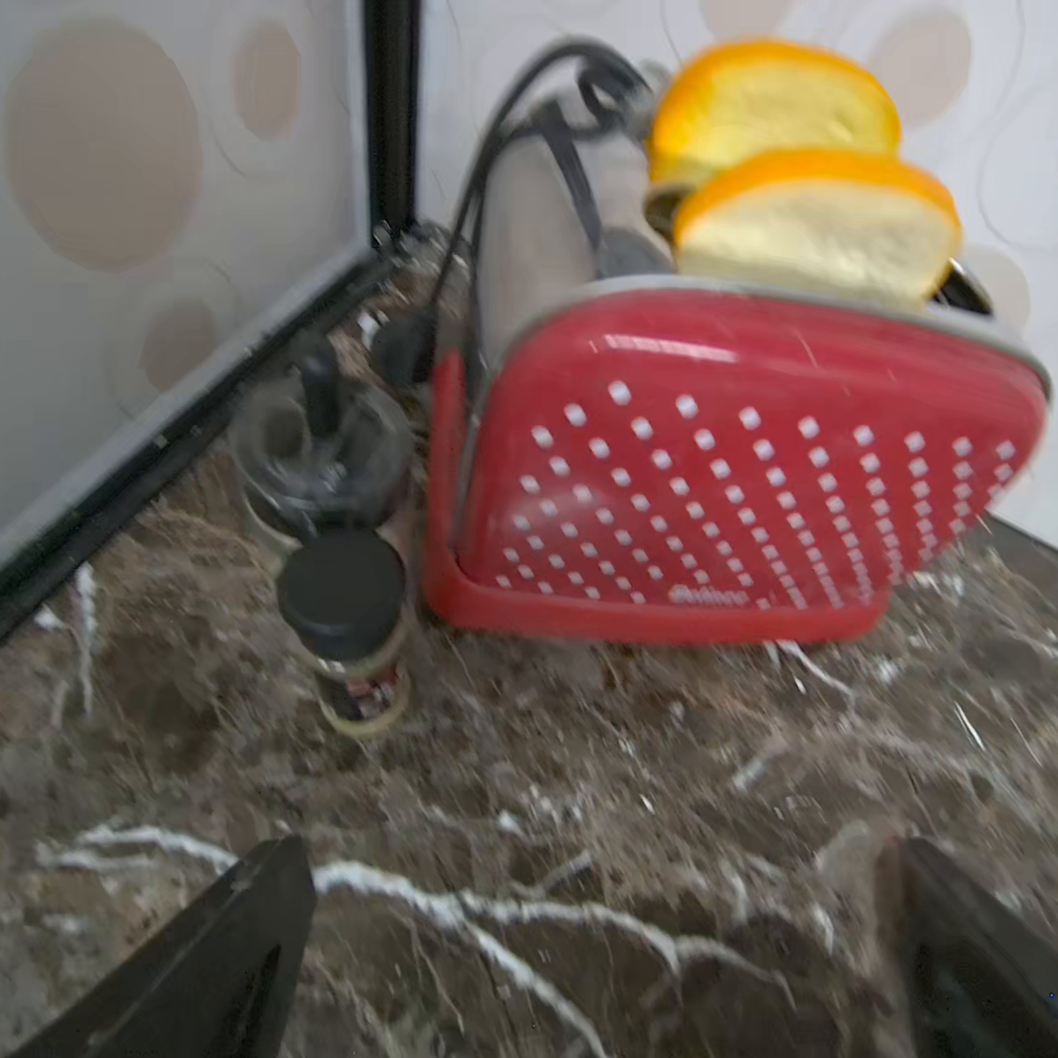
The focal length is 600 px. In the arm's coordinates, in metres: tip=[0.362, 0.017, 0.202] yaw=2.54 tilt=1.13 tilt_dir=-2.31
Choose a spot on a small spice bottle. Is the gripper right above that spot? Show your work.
Small spice bottle: at (342, 577)
Where the gripper would land: (463, 953)
Error right in the picture ≈ -0.063 m
Error up in the picture ≈ 0.092 m
Picture right, in the arm's axes = (cos(yaw), sin(yaw)) = (cos(2.54), sin(2.54)) = (-0.824, 0.566)
Picture up, in the arm's axes = (-sin(yaw), cos(yaw)) = (-0.566, -0.824)
Move = error right × picture right + error up × picture up = -0.063 × (-0.824, 0.566) + 0.092 × (-0.566, -0.824) = (0.000, -0.111) m
Goal = tip + move = (0.362, 0.017) + (0.000, -0.111) = (0.362, -0.094) m
Distance to move = √(0.000² + (-0.111)²) = 0.111 m
Lined up (within 0.02 m)? 0.111 ≥ 0.02, so no
